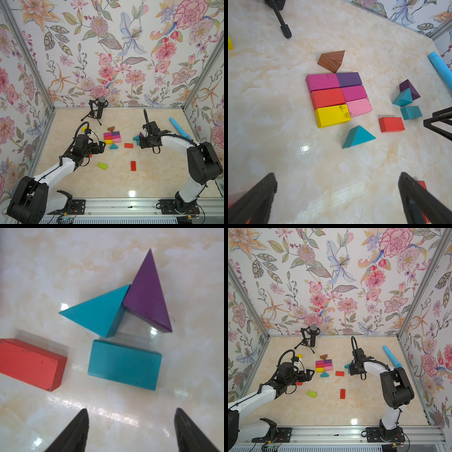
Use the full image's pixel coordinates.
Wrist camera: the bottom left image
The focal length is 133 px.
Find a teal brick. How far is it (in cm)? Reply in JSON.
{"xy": [124, 364], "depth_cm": 11.4}
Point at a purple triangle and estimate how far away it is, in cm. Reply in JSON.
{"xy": [148, 295], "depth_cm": 9.6}
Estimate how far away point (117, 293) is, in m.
0.097
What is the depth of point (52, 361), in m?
0.119
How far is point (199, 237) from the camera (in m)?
0.119
